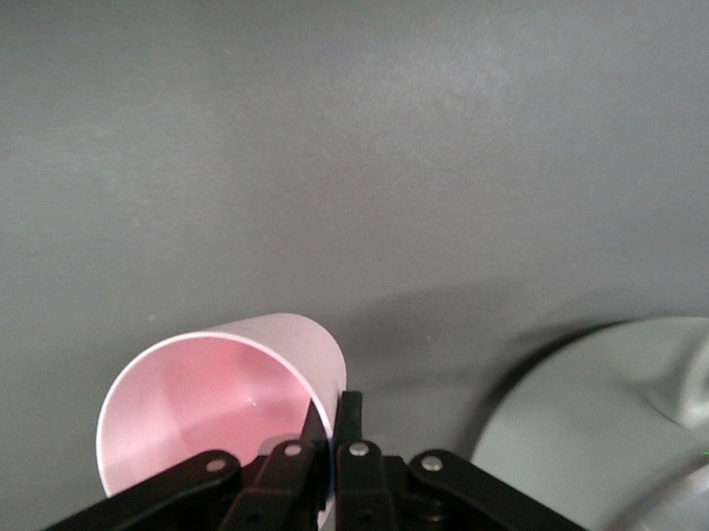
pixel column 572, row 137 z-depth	10.4in
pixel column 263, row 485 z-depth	4.0in
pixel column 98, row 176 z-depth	10.6in
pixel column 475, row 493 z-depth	3.9in
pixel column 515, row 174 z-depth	10.5in
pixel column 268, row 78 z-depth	10.3in
